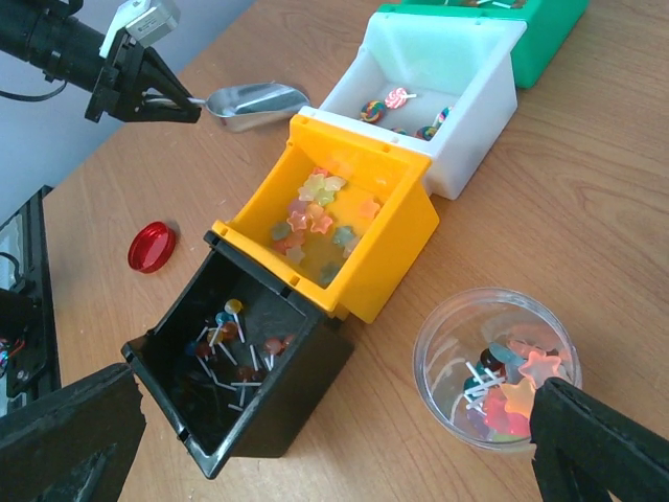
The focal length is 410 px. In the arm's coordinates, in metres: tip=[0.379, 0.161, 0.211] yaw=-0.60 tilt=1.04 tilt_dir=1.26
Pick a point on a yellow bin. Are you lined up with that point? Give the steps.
Yellow bin: pixel (379, 172)
Spot straight below the gripper: (481, 452)
Error right in the image ≈ -0.037 m
Error up in the image ≈ 0.193 m
Image right, in the arm's axes = (cos(yaw), sin(yaw)) = (cos(-0.60), sin(-0.60)) = (0.825, -0.565)
Image up, in the arm's axes = (-sin(yaw), cos(yaw)) = (0.565, 0.825)
Move = error right × image right + error up × image up = -0.037 × (0.825, -0.565) + 0.193 × (0.565, 0.825) = (0.079, 0.180) m
Goal = tip + move = (0.379, 0.161) + (0.079, 0.180) = (0.458, 0.341) m
Distance to move = √(0.079² + 0.180²) = 0.197 m
Lined up (within 0.02 m)? 0.197 ≥ 0.02, so no
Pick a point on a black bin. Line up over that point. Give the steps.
Black bin: pixel (205, 415)
Spot straight below the gripper: (481, 452)
Error right in the image ≈ -0.183 m
Error up in the image ≈ 0.024 m
Image right, in the arm's axes = (cos(yaw), sin(yaw)) = (cos(-0.60), sin(-0.60)) = (0.825, -0.565)
Image up, in the arm's axes = (-sin(yaw), cos(yaw)) = (0.565, 0.825)
Move = error right × image right + error up × image up = -0.183 × (0.825, -0.565) + 0.024 × (0.565, 0.825) = (-0.137, 0.123) m
Goal = tip + move = (0.379, 0.161) + (-0.137, 0.123) = (0.242, 0.284) m
Distance to move = √((-0.137)² + 0.123²) = 0.184 m
Lined up before moving (within 0.02 m)? 0.184 ≥ 0.02, so no
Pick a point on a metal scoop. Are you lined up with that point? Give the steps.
Metal scoop: pixel (243, 107)
Spot straight below the gripper: (481, 452)
Error right in the image ≈ -0.201 m
Error up in the image ≈ 0.356 m
Image right, in the arm's axes = (cos(yaw), sin(yaw)) = (cos(-0.60), sin(-0.60)) = (0.825, -0.565)
Image up, in the arm's axes = (-sin(yaw), cos(yaw)) = (0.565, 0.825)
Move = error right × image right + error up × image up = -0.201 × (0.825, -0.565) + 0.356 × (0.565, 0.825) = (0.035, 0.407) m
Goal = tip + move = (0.379, 0.161) + (0.035, 0.407) = (0.414, 0.568) m
Distance to move = √(0.035² + 0.407²) = 0.409 m
Lined up (within 0.02 m)? 0.409 ≥ 0.02, so no
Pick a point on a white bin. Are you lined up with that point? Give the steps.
White bin: pixel (452, 62)
Spot straight below the gripper: (481, 452)
Error right in the image ≈ 0.030 m, ignoring height (the point only appears left of the landing spot because of the viewpoint)
Error up in the image ≈ 0.292 m
Image right, in the arm's axes = (cos(yaw), sin(yaw)) = (cos(-0.60), sin(-0.60)) = (0.825, -0.565)
Image up, in the arm's axes = (-sin(yaw), cos(yaw)) = (0.565, 0.825)
Move = error right × image right + error up × image up = 0.030 × (0.825, -0.565) + 0.292 × (0.565, 0.825) = (0.190, 0.224) m
Goal = tip + move = (0.379, 0.161) + (0.190, 0.224) = (0.569, 0.385) m
Distance to move = √(0.190² + 0.224²) = 0.294 m
Lined up (within 0.02 m)? 0.294 ≥ 0.02, so no
